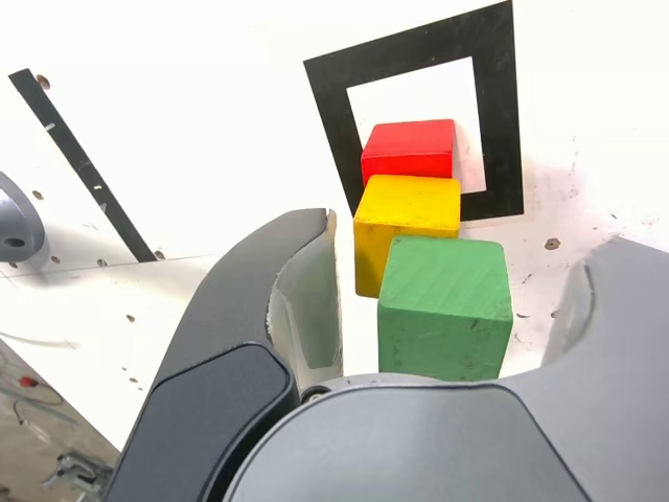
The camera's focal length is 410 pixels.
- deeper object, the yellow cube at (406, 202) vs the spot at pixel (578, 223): The spot at pixel (578, 223)
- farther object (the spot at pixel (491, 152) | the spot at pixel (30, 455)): The spot at pixel (30, 455)
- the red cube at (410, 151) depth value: 18.0 centimetres
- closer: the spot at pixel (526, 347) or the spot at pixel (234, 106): The spot at pixel (234, 106)
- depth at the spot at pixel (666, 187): 19.8 centimetres
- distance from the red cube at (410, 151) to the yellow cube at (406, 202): 3.1 centimetres
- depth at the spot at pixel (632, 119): 18.4 centimetres
